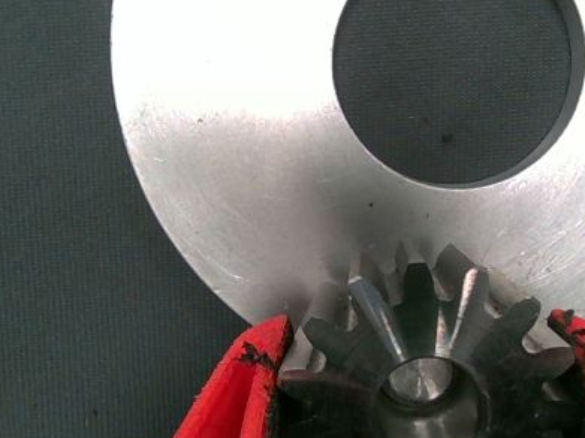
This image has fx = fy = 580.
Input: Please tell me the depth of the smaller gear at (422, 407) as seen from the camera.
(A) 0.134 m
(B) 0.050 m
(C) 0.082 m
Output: (C)
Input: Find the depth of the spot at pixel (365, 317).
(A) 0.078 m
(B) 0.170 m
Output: (A)
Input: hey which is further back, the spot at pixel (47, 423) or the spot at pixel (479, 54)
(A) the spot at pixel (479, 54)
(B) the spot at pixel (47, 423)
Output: (B)
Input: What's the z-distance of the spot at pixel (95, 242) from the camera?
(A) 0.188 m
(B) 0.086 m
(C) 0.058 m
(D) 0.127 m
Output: (D)
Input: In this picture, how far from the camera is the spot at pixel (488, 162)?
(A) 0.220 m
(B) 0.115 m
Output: (B)
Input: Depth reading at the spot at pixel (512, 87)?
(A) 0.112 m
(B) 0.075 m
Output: (A)
